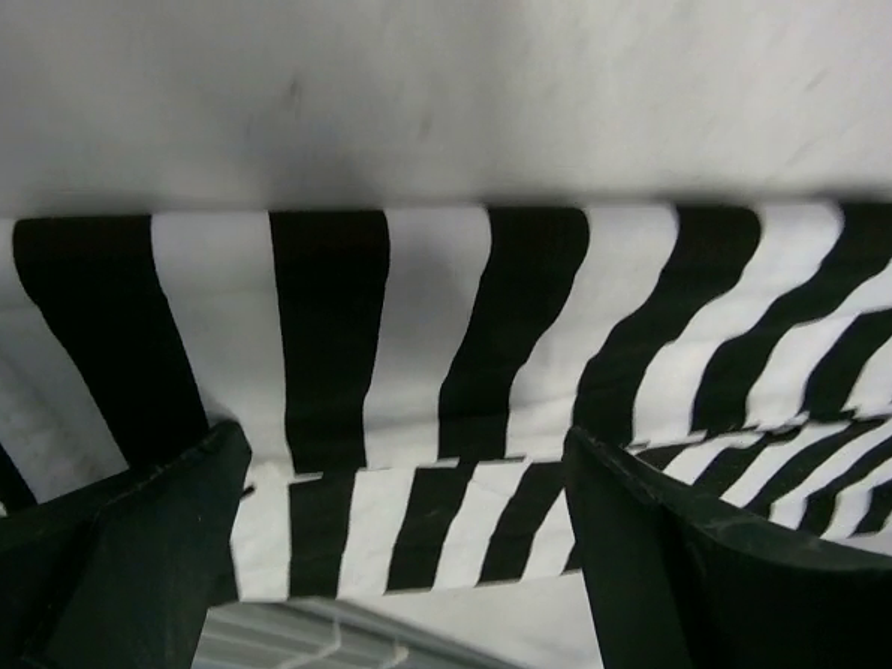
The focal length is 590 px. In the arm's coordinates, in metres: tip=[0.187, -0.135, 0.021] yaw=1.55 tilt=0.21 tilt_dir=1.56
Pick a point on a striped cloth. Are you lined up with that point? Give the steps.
Striped cloth: pixel (406, 359)
Going straight down, the gripper lands at: (393, 409)
Gap right in the image ~ 0.004 m
Gap up in the image ~ 0.019 m
Image right, in the arm's axes = (cos(yaw), sin(yaw)) = (cos(1.55), sin(1.55)) = (0.021, 1.000)
Image up, in the arm's axes = (-sin(yaw), cos(yaw)) = (-1.000, 0.021)
Move = gap right * image right + gap up * image up = 0.004 * (0.021, 1.000) + 0.019 * (-1.000, 0.021) = (-0.019, 0.004) m
Target = tip + move = (0.187, -0.135) + (-0.019, 0.004) = (0.168, -0.131) m
Length of the move = sqrt((-0.019)**2 + 0.004**2) = 0.019 m
Lined up (within 0.02 m)? 0.019 < 0.02, so yes
